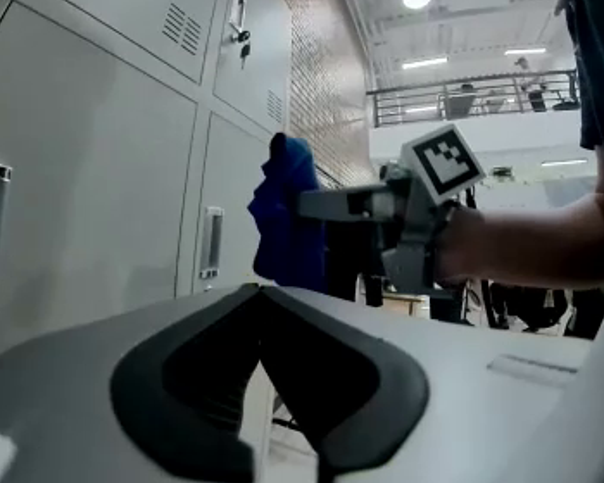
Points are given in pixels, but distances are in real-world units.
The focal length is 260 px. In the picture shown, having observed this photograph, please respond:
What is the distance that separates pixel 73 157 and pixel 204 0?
13.35 inches

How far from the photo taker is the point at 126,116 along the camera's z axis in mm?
217

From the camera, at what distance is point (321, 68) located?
82.89 inches

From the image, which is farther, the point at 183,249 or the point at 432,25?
the point at 432,25

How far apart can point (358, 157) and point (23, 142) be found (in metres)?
3.73

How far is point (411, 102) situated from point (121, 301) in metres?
5.33

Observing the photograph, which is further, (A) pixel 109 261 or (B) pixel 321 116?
(B) pixel 321 116

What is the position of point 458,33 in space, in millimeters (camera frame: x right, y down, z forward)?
(3368, -3830, 3827)

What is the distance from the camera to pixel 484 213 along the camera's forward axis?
0.24m

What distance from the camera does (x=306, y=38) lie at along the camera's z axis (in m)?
1.75

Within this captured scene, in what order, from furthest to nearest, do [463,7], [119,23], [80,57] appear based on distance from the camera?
1. [463,7]
2. [119,23]
3. [80,57]

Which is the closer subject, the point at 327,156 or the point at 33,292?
the point at 33,292

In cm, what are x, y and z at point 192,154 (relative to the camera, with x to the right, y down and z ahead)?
(-15.0, -11.5, 32.0)

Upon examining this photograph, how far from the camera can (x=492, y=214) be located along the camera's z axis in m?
0.24

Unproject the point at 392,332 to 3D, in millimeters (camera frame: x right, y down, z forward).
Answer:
(29, 29, 85)

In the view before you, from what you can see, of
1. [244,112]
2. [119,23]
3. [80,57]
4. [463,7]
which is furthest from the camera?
[463,7]

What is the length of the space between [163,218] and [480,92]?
218.18 inches

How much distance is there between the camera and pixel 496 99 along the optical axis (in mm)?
3832

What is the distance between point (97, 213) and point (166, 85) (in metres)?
0.18

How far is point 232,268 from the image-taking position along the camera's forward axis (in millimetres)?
436

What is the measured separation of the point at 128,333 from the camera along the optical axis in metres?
0.07

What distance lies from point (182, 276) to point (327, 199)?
218mm

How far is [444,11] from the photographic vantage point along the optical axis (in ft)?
11.28
